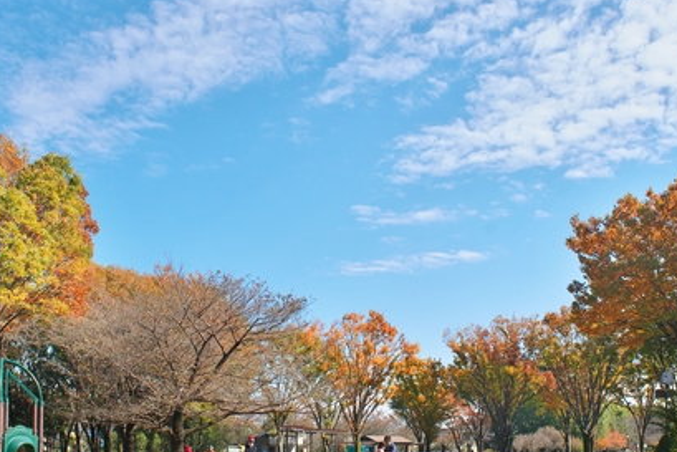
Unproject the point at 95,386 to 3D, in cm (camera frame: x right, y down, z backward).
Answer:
(-957, 632, -3115)

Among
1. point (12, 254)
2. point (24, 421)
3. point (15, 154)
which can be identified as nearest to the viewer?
point (12, 254)

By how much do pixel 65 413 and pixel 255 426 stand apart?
2196cm

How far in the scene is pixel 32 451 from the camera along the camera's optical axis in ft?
57.3

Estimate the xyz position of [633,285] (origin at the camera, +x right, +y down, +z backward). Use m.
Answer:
(10.68, 2.17, -29.15)

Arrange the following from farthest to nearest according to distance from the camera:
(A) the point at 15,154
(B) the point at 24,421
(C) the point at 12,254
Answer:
1. (B) the point at 24,421
2. (A) the point at 15,154
3. (C) the point at 12,254

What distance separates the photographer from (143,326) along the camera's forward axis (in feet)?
94.2

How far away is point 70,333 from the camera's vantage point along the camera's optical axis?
29.4 meters

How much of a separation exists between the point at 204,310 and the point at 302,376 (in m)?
6.61

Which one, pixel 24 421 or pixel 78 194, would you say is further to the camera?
pixel 24 421

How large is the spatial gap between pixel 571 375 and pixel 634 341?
44.3 feet

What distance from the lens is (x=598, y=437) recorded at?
75677 mm

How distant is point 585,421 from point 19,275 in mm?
33240

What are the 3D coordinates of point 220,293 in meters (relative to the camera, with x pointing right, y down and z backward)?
(-4.36, 2.52, -29.46)

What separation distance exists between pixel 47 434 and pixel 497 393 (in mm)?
29238

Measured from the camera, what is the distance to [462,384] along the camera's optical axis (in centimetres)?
4917

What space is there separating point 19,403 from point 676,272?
33212 mm

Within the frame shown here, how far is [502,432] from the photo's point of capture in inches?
1925

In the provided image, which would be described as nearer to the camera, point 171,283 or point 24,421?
point 171,283

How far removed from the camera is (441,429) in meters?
64.3

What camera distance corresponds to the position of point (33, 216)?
82.2ft

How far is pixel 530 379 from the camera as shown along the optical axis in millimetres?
46673
